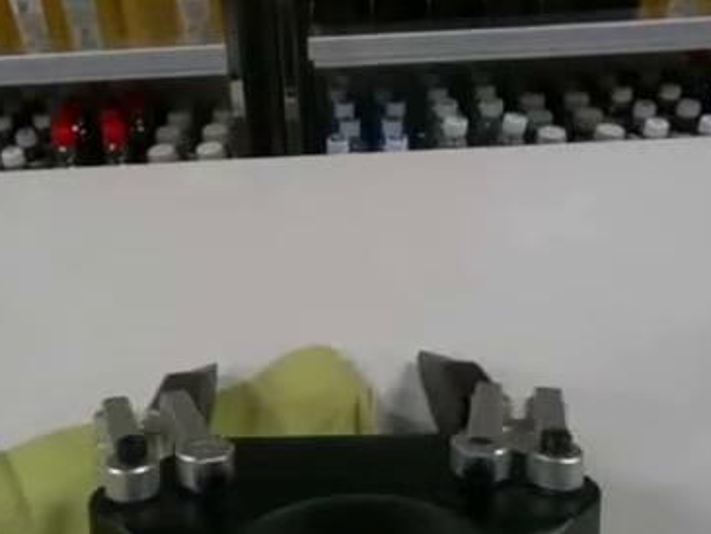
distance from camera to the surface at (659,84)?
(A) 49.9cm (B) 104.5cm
B
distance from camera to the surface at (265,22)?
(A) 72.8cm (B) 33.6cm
A
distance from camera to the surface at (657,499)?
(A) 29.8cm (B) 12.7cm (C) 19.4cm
C
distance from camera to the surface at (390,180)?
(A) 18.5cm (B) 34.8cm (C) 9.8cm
B
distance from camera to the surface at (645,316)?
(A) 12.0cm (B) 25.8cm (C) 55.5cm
B
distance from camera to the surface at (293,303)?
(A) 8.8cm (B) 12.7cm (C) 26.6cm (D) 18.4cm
C
